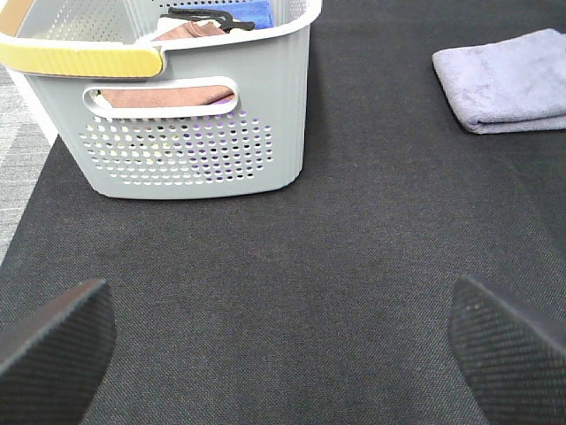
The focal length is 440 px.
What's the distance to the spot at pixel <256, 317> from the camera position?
0.375 meters.
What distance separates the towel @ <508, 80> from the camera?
0.527 meters.
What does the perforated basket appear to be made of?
Plastic
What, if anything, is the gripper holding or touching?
Nothing visible
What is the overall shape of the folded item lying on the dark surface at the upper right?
Roughly rectangular
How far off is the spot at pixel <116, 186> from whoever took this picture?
0.441 meters.
